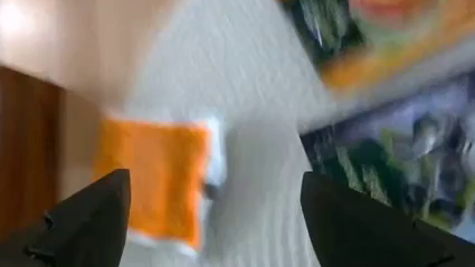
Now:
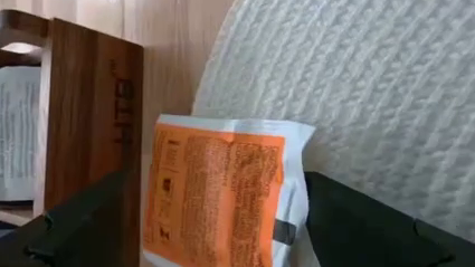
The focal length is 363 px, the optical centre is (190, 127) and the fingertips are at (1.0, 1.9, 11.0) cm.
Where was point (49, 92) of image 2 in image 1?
out of view
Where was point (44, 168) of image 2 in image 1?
out of view
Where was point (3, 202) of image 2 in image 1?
out of view
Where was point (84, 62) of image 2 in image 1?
[21, 100]
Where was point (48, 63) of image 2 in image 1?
out of view
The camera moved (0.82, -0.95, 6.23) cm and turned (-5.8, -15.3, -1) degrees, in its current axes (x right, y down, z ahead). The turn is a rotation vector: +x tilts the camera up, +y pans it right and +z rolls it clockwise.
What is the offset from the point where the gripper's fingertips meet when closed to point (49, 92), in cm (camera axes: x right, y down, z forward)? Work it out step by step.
Match in image 1: out of view, so can't triangulate
Depth ≈ 14.9 cm
Right of the camera = (x - centre x) × depth / focal length = (49 - 190) × 14.9 / 363 = -5.8 cm
Down from the camera = (y - centre y) × depth / focal length = (92 - 127) × 14.9 / 363 = -1.4 cm
From the fingertips = (right, down, depth) - fingertips = (-5.8, -1.4, 14.9) - (1.0, 1.9, 11.0) = (-6.8, -3.3, 3.9) cm
Between the fingers? no
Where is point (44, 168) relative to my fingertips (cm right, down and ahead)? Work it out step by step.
Match in image 1: out of view, so can't triangulate
Depth ≈ 14.5 cm
Right of the camera = (x - centre x) × depth / focal length = (44 - 190) × 14.5 / 363 = -5.8 cm
Down from the camera = (y - centre y) × depth / focal length = (168 - 127) × 14.5 / 363 = 1.6 cm
From the fingertips = (right, down, depth) - fingertips = (-5.8, 1.6, 14.5) - (1.0, 1.9, 11.0) = (-6.8, -0.3, 3.5) cm
Between the fingers? no
